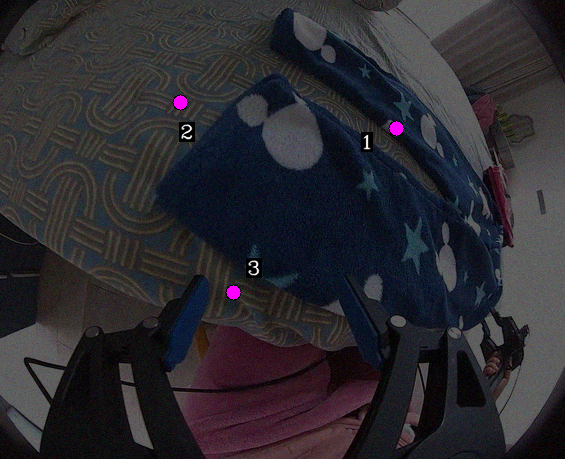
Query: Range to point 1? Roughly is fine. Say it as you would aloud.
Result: Twenty-three centimetres
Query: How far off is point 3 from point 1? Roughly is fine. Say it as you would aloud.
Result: Twenty-seven centimetres
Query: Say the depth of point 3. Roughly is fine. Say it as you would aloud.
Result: Thirteen centimetres
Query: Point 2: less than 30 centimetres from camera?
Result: Yes
